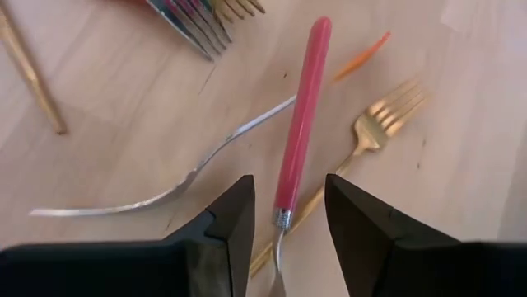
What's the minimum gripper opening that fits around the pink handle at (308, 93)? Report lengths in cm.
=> About 1cm, judging by the image.
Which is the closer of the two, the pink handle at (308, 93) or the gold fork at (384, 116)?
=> The pink handle sits closer.
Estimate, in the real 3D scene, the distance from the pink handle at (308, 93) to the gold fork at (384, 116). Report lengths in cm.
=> Just about 6cm.
